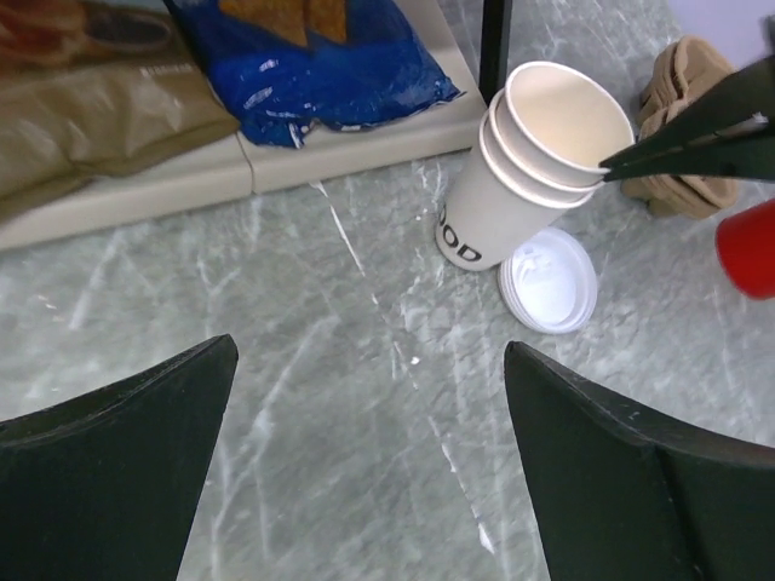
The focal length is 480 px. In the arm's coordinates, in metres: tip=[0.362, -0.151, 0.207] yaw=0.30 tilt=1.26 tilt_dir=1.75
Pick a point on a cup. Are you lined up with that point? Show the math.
Cup: pixel (563, 124)
Spot straight below the gripper: (276, 412)
Gap right in the picture ≈ 0.153 m
Gap up in the picture ≈ 0.182 m
Picture right, in the arm's axes = (cos(yaw), sin(yaw)) = (cos(0.30), sin(0.30)) = (0.955, 0.296)
Picture up, in the arm's axes = (-sin(yaw), cos(yaw)) = (-0.296, 0.955)
Move = gap right × picture right + gap up × picture up = 0.153 × (0.955, 0.296) + 0.182 × (-0.296, 0.955) = (0.092, 0.219) m
Target = tip + move = (0.362, -0.151) + (0.092, 0.219) = (0.454, 0.068) m
Length of the move = √(0.092² + 0.219²) = 0.238 m
Lined up (within 0.02 m)? 0.238 ≥ 0.02, so no
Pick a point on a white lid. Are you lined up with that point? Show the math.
White lid: pixel (547, 279)
Spot straight below the gripper: (276, 412)
Gap right in the picture ≈ 0.220 m
Gap up in the picture ≈ 0.123 m
Picture right, in the arm's axes = (cos(yaw), sin(yaw)) = (cos(0.30), sin(0.30)) = (0.955, 0.296)
Picture up, in the arm's axes = (-sin(yaw), cos(yaw)) = (-0.296, 0.955)
Move = gap right × picture right + gap up × picture up = 0.220 × (0.955, 0.296) + 0.123 × (-0.296, 0.955) = (0.174, 0.183) m
Target = tip + move = (0.362, -0.151) + (0.174, 0.183) = (0.536, 0.032) m
Length of the move = √(0.174² + 0.183²) = 0.253 m
Lined up (within 0.02 m)? 0.253 ≥ 0.02, so no
